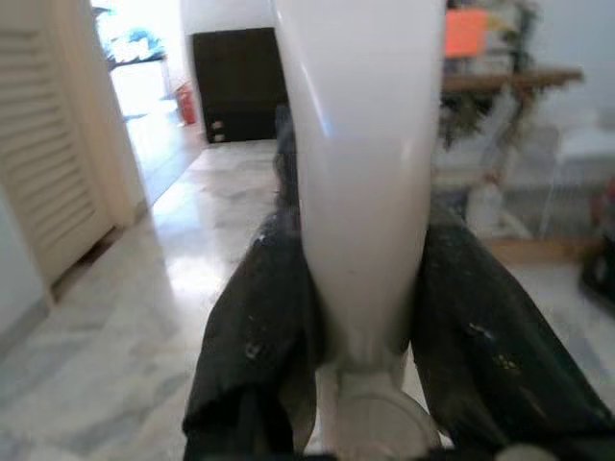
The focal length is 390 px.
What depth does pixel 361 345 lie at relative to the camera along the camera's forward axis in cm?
6.7

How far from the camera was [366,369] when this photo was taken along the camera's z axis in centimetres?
6.9

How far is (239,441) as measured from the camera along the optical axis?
7.5 centimetres

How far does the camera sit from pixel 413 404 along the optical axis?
6.6cm

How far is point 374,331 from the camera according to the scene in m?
0.066

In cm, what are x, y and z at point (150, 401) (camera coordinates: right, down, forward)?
(-39.6, 44.5, 97.6)

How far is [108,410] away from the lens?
3.161 ft

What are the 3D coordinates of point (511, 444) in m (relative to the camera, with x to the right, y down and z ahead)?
(0.040, 0.043, 0.076)

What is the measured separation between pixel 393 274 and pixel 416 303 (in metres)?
0.011

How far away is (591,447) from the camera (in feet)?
0.303

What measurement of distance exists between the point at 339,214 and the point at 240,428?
0.159 feet

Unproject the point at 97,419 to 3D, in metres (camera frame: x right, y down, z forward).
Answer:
(-0.511, 0.472, 0.945)

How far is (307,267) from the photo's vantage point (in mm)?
65

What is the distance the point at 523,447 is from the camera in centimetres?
7.4
